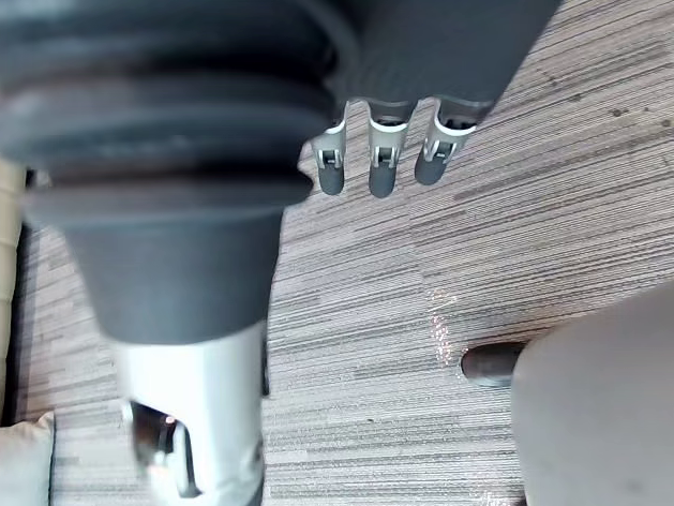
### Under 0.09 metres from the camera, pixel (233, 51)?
Yes

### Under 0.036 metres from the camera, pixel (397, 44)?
No

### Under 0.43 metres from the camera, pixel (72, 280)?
No

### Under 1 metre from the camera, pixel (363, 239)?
Yes

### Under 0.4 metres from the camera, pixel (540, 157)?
No

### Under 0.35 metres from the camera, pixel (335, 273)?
No

